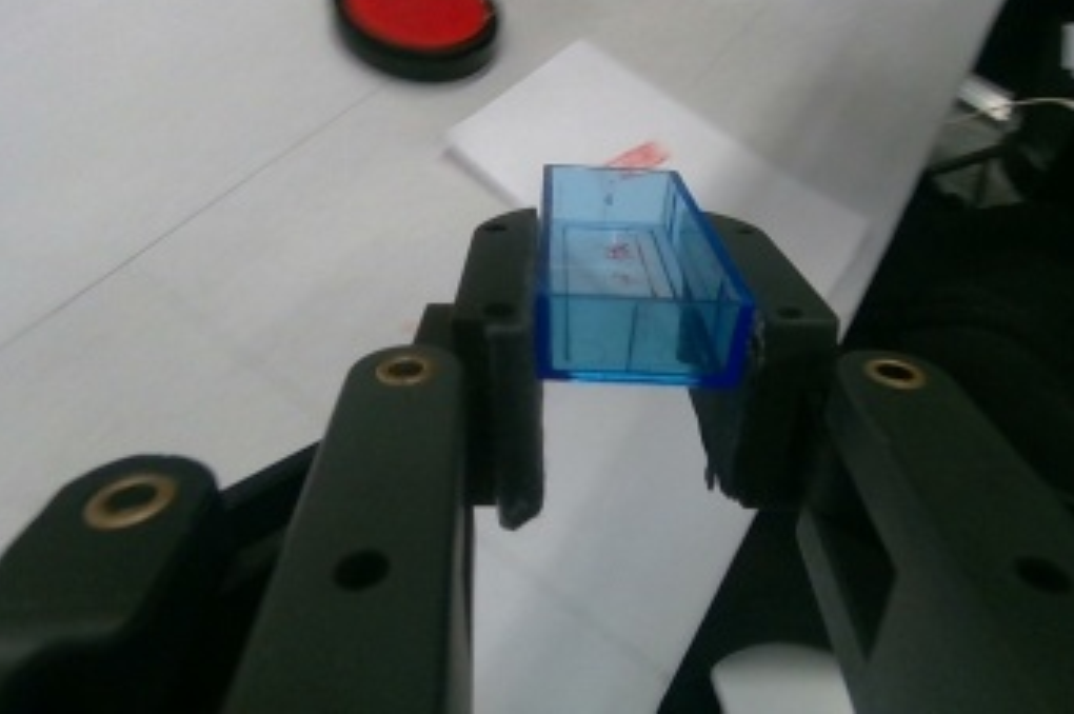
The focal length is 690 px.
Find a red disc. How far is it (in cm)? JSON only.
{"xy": [415, 1], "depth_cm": 27.9}
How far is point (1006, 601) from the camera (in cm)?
4.8
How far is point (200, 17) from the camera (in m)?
0.27
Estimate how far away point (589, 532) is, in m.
0.20
